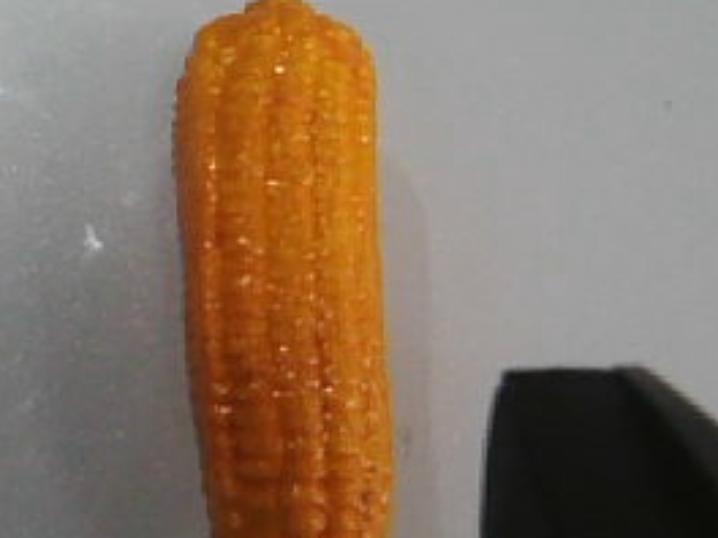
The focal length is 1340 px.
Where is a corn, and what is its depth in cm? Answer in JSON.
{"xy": [276, 104], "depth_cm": 28.6}
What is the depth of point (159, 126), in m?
0.336
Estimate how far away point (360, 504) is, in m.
0.260
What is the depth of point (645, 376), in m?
0.105
